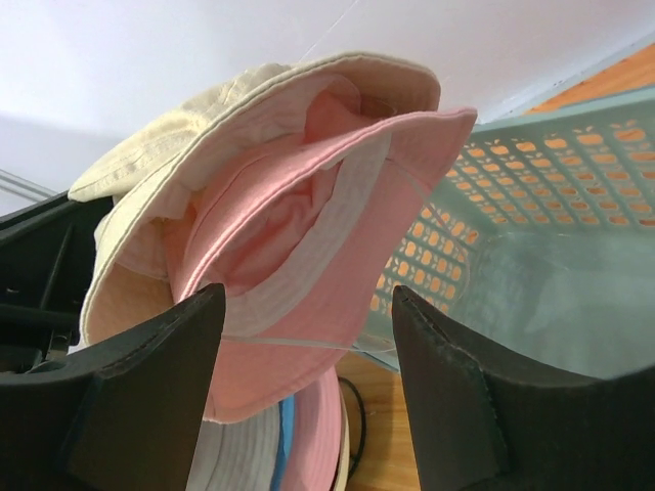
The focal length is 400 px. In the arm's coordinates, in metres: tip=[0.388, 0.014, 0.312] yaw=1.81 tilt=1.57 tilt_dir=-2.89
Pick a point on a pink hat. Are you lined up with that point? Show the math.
Pink hat: pixel (317, 430)
Going straight down, the gripper lands at: (616, 435)
Gap right in the image ≈ -0.217 m
Gap up in the image ≈ 0.026 m
Image right, in the arm's axes = (cos(yaw), sin(yaw)) = (cos(1.81), sin(1.81)) = (-0.237, 0.972)
Image up, in the arm's axes = (-sin(yaw), cos(yaw)) = (-0.972, -0.237)
Move = gap right × image right + gap up × image up = -0.217 × (-0.237, 0.972) + 0.026 × (-0.972, -0.237) = (0.026, -0.217) m
New position = tip + move = (0.388, 0.014) + (0.026, -0.217) = (0.414, -0.203) m
Distance to move = √(0.026² + (-0.217)²) = 0.219 m
Lined up (within 0.02 m)? 0.219 ≥ 0.02, so no
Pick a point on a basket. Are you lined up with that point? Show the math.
Basket: pixel (544, 199)
Going straight down, the gripper lands at: (616, 435)
Gap right in the image ≈ 0.042 m, ignoring height (the point only appears left of the landing spot because of the viewpoint)
Gap up in the image ≈ 0.176 m
Image right, in the arm's axes = (cos(yaw), sin(yaw)) = (cos(1.81), sin(1.81)) = (-0.237, 0.972)
Image up, in the arm's axes = (-sin(yaw), cos(yaw)) = (-0.972, -0.237)
Move = gap right × image right + gap up × image up = 0.042 × (-0.237, 0.972) + 0.176 × (-0.972, -0.237) = (-0.181, -0.001) m
New position = tip + move = (0.388, 0.014) + (-0.181, -0.001) = (0.207, 0.013) m
Distance to move = √((-0.181)² + (-0.001)²) = 0.181 m
Lined up (within 0.02 m)? 0.181 ≥ 0.02, so no
